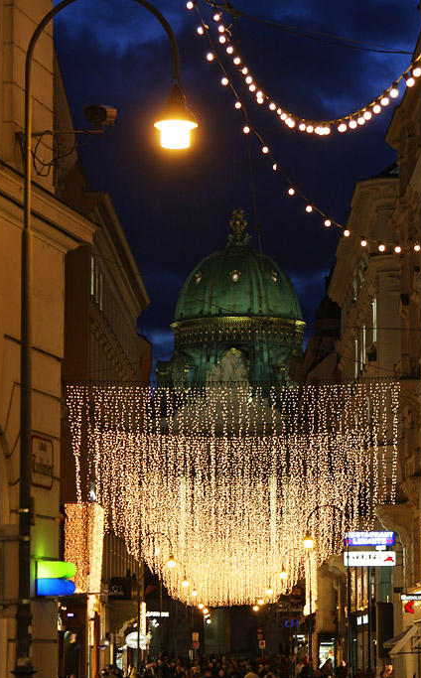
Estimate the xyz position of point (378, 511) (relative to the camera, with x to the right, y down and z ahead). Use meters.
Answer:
(6.23, 6.39, 56.46)

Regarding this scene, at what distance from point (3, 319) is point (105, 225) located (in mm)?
56632

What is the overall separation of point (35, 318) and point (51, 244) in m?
1.15

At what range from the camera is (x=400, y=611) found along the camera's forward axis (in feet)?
196

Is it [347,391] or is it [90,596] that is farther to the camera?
[347,391]

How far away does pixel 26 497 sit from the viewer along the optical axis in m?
15.7

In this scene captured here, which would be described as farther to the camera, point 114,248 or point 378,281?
point 114,248

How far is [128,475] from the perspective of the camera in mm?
75608

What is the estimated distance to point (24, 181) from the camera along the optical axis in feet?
57.4

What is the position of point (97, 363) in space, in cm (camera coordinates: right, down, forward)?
(-516, 114, 6991)

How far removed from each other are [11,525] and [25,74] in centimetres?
528

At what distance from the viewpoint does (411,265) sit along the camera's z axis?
184 feet

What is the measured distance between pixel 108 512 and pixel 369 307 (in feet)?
56.9

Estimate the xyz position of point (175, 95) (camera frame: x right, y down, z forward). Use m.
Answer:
(-0.38, -2.61, 16.37)

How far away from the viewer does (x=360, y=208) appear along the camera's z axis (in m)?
68.4

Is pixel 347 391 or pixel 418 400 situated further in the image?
pixel 347 391

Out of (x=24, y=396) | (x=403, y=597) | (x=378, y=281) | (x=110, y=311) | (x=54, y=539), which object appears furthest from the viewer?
(x=110, y=311)

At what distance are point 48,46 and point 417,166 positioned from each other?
1262 inches

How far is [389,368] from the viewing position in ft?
206

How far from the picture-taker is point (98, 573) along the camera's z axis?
61619 millimetres

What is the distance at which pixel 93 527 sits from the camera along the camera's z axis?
5946 cm

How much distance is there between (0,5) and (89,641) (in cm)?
4272

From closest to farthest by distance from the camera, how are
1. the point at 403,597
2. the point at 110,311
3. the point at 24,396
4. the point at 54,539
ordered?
the point at 24,396 → the point at 54,539 → the point at 403,597 → the point at 110,311
